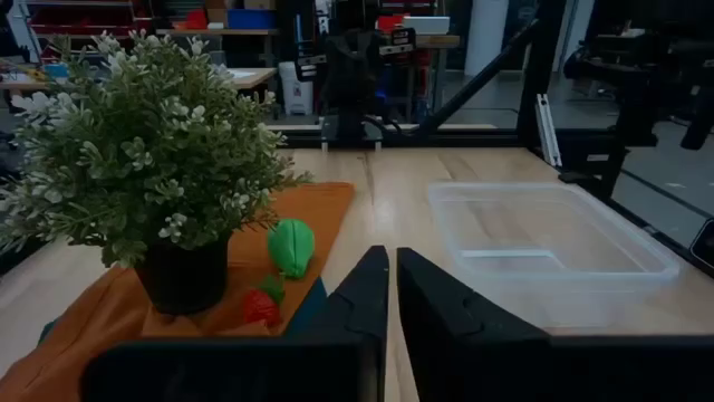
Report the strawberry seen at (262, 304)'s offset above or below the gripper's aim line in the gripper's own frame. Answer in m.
In the end effector's frame, the vertical correction needed to align with the strawberry seen at (262, 304) is 0.122m down.
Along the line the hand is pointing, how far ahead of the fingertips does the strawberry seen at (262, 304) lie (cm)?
Around 15.3cm forward.
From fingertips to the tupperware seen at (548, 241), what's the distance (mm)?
Looks like 387mm.
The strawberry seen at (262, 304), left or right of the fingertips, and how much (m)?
0.090m to the left to line up with the strawberry seen at (262, 304).
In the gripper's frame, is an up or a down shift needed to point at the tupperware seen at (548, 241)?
To aim directly at the tupperware seen at (548, 241), the end effector must shift, in its own frame, down.
